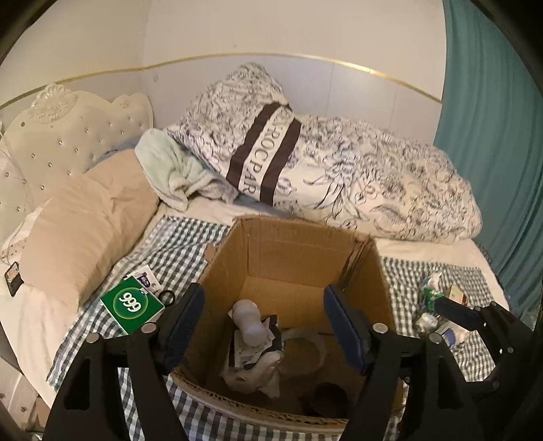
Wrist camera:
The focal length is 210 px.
Question: checking depth order, the spot at pixel [178, 97] or the spot at pixel [372, 142] nearer the camera?
[a] the spot at pixel [178, 97] [b] the spot at pixel [372, 142]
Answer: b

Question: What distance is the spot at pixel [278, 276] from the camera at?
[a] 41 cm [b] 19 cm
Answer: a

Question: Let me know whether the spot at pixel [228, 270] is farther from the camera than 10 cm.
[a] Yes [b] No
Answer: a

Question: Would the spot at pixel [195, 112] be more than 38 cm from the camera in this shot?
[a] No [b] Yes
Answer: b

Question: Of the spot at pixel [257, 324] and the spot at pixel [194, 237], which is a longer way from the camera?
[a] the spot at pixel [194, 237] [b] the spot at pixel [257, 324]
Answer: a

Question: Q: distance between the spot at pixel [372, 142] and the spot at pixel [278, 276]?
[a] 59 cm [b] 29 cm [c] 84 cm [d] 41 cm
Answer: a

